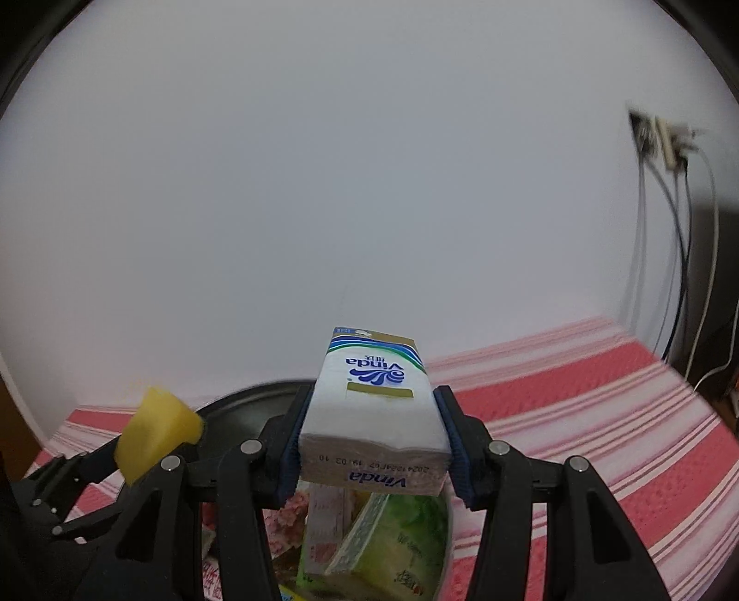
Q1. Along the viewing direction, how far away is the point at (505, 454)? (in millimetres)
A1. 72

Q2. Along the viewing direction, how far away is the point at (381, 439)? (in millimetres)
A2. 85

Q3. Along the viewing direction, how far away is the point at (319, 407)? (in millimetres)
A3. 96

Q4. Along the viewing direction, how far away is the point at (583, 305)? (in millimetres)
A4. 349

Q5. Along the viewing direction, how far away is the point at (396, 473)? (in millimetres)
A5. 86

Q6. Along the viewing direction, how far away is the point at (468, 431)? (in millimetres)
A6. 87

